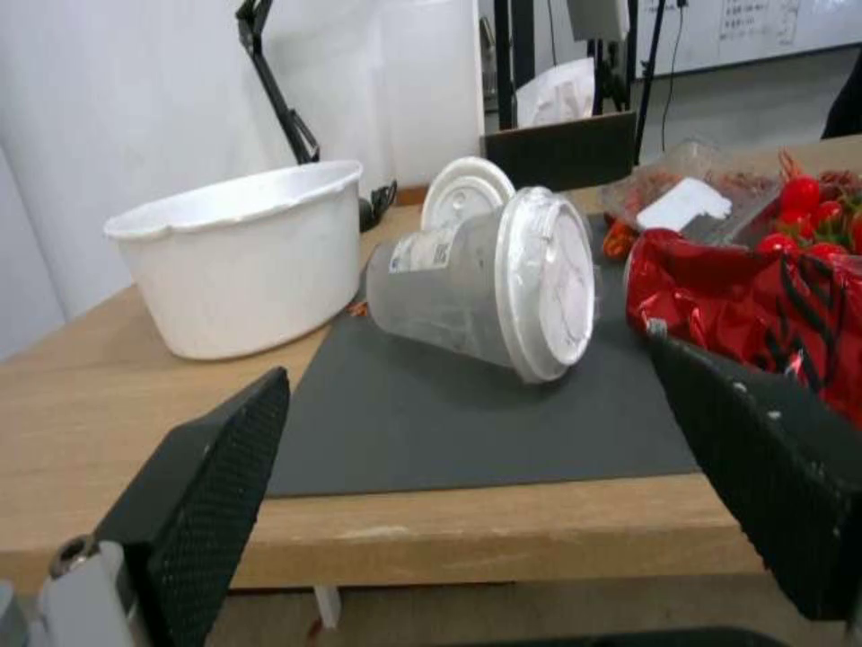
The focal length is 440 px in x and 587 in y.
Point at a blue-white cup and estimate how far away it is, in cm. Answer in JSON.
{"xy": [440, 283], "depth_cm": 26.7}
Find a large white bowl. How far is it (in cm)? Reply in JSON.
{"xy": [242, 252], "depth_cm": 32.0}
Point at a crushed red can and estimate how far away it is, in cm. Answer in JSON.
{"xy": [763, 296], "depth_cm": 21.6}
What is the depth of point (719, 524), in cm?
16.9
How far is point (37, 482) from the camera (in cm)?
26.5
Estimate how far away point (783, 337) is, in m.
0.207
